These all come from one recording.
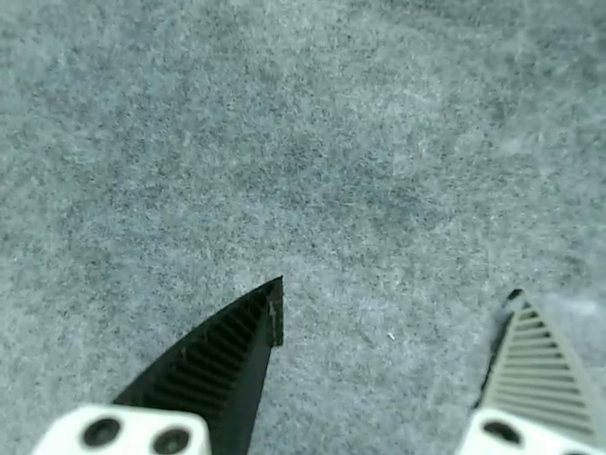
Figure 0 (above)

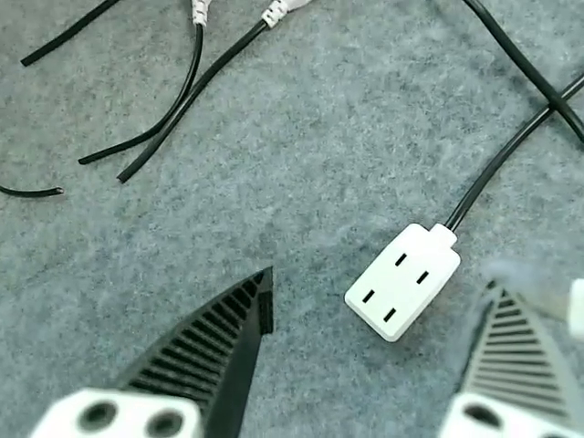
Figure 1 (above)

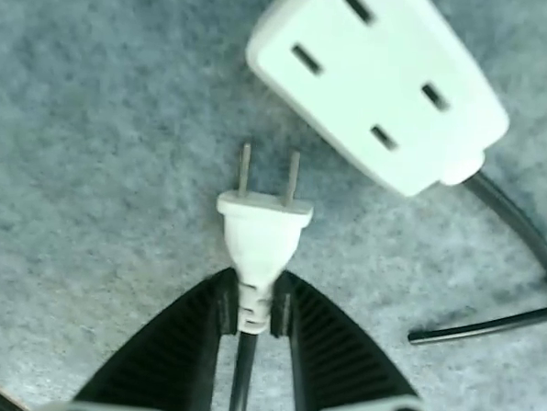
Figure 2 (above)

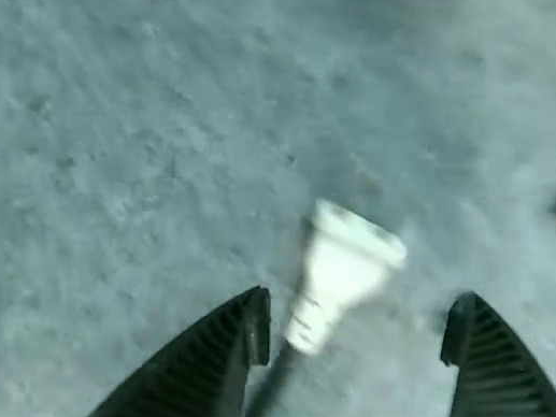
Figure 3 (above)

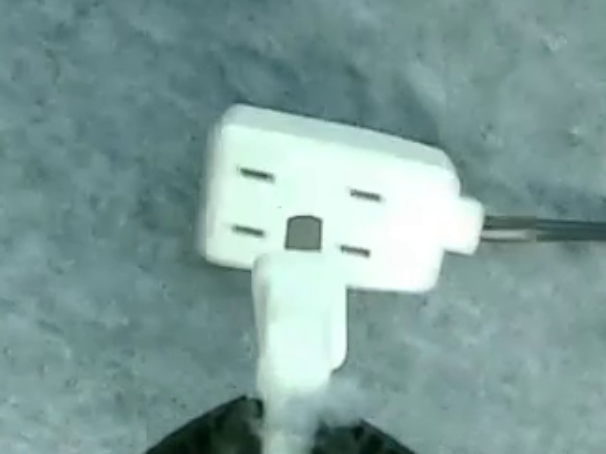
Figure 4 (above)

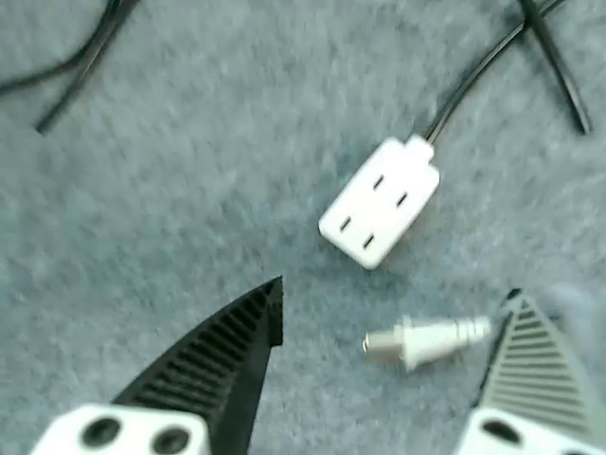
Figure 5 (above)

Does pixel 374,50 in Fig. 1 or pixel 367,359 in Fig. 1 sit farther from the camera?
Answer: Looking at pixel 374,50 in Fig. 1 and pixel 367,359 in Fig. 1, the one further back is pixel 374,50 in Fig. 1.
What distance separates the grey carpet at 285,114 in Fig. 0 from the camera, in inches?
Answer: The distance from the camera to the grey carpet at 285,114 in Fig. 0 comes out to 6.3 inches.
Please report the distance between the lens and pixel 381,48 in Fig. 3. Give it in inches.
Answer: The range from the camera to pixel 381,48 in Fig. 3 is 4.7 inches.
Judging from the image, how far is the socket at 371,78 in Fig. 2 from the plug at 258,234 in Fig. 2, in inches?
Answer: The distance from the socket at 371,78 in Fig. 2 to the plug at 258,234 in Fig. 2 is 2.0 inches.
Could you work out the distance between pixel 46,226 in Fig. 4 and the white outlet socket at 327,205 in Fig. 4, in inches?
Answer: The straight-line distance between pixel 46,226 in Fig. 4 and the white outlet socket at 327,205 in Fig. 4 is 2.6 inches.
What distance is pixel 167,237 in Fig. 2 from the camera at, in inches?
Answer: The z-distance from the camera to pixel 167,237 in Fig. 2 is 5.0 inches.
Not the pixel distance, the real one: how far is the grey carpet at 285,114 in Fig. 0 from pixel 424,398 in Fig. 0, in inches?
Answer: distance from the grey carpet at 285,114 in Fig. 0 to pixel 424,398 in Fig. 0 is roughly 4.6 inches
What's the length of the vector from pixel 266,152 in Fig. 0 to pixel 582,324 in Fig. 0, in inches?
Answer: Pixel 266,152 in Fig. 0 and pixel 582,324 in Fig. 0 sit about 4.9 inches from each other.
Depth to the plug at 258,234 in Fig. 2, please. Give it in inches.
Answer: The photo places the plug at 258,234 in Fig. 2 at a depth of 4.2 inches.
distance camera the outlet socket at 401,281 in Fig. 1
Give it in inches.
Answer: The distance from the camera to the outlet socket at 401,281 in Fig. 1 is 7.1 inches.
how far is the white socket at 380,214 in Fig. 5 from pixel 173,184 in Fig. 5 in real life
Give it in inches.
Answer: The actual distance between pixel 173,184 in Fig. 5 and the white socket at 380,214 in Fig. 5 is close to 3.8 inches.
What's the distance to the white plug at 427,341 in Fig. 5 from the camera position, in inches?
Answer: From the lens, the white plug at 427,341 in Fig. 5 is about 7.0 inches away.
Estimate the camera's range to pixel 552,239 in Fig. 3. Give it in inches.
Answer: Measured from the camera, pixel 552,239 in Fig. 3 is 5.0 inches away.
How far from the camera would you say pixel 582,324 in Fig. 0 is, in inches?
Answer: Along the camera's viewing axis, pixel 582,324 in Fig. 0 is 5.7 inches out.
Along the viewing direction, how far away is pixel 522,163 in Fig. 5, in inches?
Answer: Pixel 522,163 in Fig. 5 appears at a camera distance of 7.2 inches.
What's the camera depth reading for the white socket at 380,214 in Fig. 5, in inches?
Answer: The white socket at 380,214 in Fig. 5 lies at roughly 6.8 inches from the camera.
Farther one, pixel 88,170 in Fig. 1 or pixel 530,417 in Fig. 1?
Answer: Given pixel 88,170 in Fig. 1 and pixel 530,417 in Fig. 1, the farther one from the lens is pixel 88,170 in Fig. 1.
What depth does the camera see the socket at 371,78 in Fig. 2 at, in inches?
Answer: Judging by eye, the socket at 371,78 in Fig. 2 is 2.9 inches from the camera.
